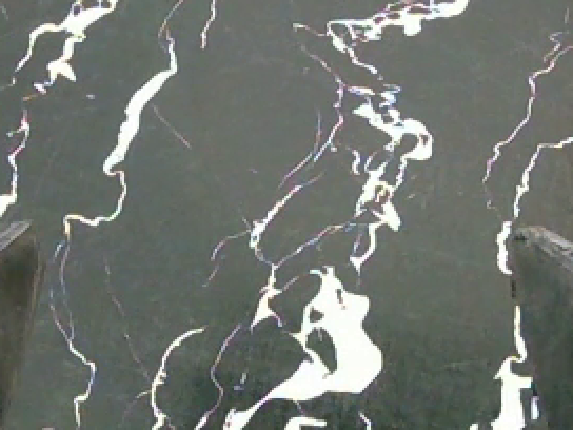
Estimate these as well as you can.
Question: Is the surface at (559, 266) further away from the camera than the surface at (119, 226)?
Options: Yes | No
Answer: No

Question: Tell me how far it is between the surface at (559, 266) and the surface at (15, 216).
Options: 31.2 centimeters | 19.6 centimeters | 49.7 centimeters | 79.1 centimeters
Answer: 19.6 centimeters

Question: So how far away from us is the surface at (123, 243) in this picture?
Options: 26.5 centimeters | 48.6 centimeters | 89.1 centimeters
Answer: 26.5 centimeters

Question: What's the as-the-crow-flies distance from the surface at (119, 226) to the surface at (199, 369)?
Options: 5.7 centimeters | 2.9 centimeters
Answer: 5.7 centimeters

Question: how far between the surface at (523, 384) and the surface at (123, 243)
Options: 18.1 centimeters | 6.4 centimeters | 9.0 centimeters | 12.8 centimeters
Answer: 12.8 centimeters

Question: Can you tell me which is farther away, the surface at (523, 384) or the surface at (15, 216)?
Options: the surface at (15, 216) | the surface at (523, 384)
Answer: the surface at (15, 216)

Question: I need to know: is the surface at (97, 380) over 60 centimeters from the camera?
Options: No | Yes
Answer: No

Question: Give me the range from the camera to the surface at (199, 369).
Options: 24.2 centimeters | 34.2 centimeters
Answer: 24.2 centimeters

